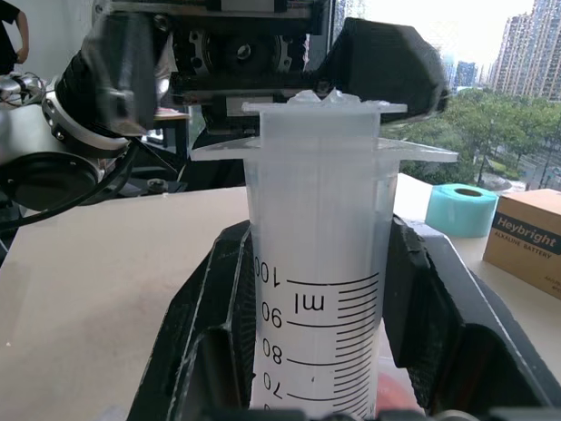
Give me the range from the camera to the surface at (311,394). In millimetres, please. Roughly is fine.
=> 87
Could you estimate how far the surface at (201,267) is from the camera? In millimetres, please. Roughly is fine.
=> 76
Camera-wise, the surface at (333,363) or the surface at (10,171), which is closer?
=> surface at (333,363)
